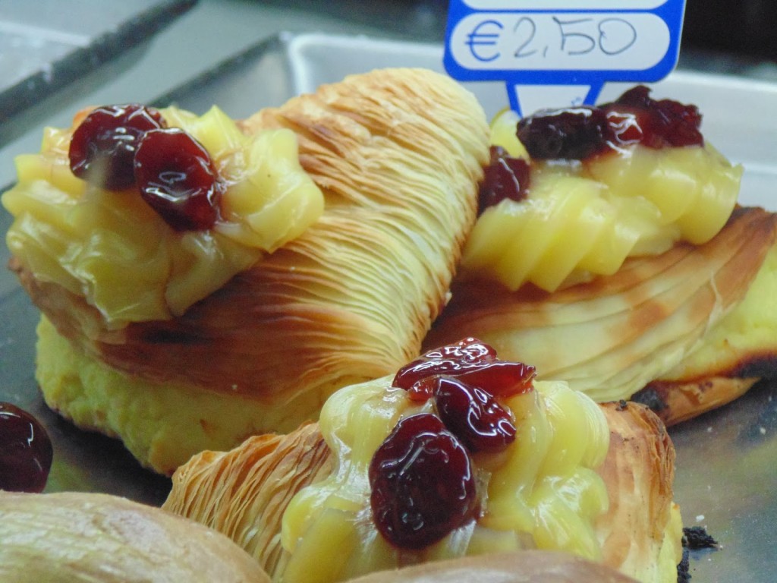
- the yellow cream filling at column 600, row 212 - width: 4.5 cm
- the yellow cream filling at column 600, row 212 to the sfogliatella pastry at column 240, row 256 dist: 8.9 cm
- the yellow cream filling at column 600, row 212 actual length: 6.8 cm
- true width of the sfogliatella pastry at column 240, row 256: 7.5 cm
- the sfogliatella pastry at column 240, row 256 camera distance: 30.7 cm
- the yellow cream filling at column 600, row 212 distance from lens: 33.9 cm
